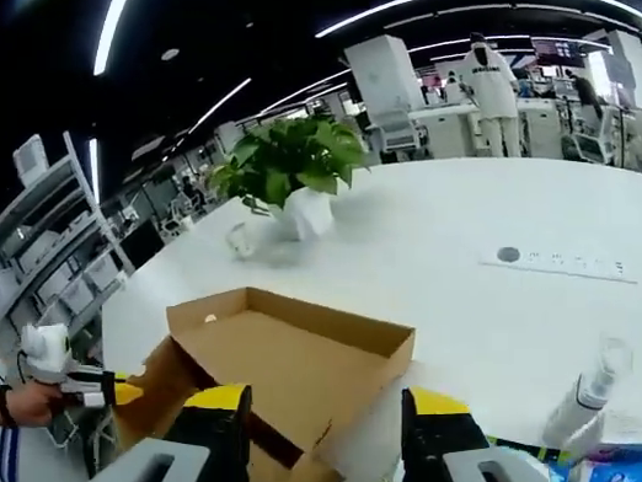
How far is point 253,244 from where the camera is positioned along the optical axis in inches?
29.97

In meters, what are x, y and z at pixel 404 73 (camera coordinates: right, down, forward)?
(1.567, -3.333, 4.128)

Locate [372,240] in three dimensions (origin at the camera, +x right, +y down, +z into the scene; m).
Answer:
(0.104, -0.002, 0.523)

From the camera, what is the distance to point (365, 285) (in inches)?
15.93

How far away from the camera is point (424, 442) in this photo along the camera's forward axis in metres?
0.058

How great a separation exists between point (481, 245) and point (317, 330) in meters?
0.302

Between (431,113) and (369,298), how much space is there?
9.803 feet

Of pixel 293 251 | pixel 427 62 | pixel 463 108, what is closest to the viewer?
pixel 293 251

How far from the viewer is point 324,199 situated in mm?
635

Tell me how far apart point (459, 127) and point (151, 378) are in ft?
10.304

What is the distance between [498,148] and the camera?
2000mm

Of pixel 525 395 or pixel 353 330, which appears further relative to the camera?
pixel 353 330

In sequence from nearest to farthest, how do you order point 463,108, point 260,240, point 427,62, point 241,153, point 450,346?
point 450,346 → point 241,153 → point 260,240 → point 463,108 → point 427,62

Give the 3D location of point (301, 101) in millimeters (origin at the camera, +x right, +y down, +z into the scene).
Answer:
(-438, -3183, 5283)

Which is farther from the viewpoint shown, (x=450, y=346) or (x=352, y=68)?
(x=352, y=68)

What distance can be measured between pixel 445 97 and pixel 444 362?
532.0 cm

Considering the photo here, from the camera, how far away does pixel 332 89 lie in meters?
5.042

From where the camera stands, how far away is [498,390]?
0.584 feet

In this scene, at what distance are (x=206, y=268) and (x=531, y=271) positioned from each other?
0.816 m

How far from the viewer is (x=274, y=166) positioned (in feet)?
1.742

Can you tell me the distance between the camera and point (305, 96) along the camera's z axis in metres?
5.220

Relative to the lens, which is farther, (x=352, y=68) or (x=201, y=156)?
(x=201, y=156)

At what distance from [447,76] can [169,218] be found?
647.2 centimetres
